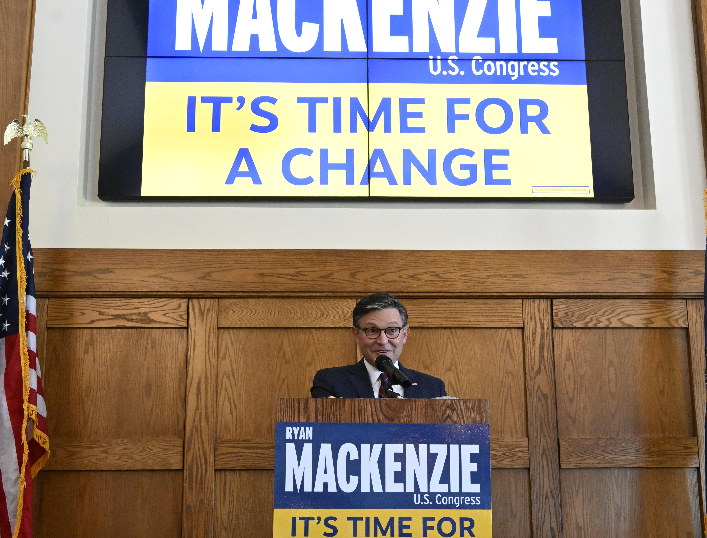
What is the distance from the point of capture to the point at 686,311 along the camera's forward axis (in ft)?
12.2

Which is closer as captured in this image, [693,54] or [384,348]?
[384,348]

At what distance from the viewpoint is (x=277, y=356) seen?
144 inches

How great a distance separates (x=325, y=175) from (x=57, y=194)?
4.16 ft

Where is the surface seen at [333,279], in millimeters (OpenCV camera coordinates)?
(-94, 46, 3692)

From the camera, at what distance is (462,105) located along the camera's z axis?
3.99 meters

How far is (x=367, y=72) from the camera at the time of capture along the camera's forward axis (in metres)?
4.02

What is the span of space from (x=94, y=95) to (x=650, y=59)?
2813mm

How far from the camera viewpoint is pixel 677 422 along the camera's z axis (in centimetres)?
363

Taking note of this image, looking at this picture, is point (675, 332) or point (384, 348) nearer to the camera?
point (384, 348)

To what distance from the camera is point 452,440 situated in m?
2.12

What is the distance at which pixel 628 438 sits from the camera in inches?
141

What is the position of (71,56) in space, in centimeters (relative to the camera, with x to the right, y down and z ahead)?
(-138, -104, 393)

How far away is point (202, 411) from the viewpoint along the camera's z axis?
3593mm

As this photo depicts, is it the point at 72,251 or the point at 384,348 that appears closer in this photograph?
the point at 384,348

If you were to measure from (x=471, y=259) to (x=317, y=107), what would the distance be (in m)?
1.09

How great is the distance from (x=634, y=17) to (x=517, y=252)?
1.49 meters

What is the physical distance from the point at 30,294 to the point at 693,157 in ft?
10.4

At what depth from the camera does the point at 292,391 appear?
12.0 feet

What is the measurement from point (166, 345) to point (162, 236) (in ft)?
1.70

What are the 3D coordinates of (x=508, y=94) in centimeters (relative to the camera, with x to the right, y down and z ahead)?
(79, -89, 400)
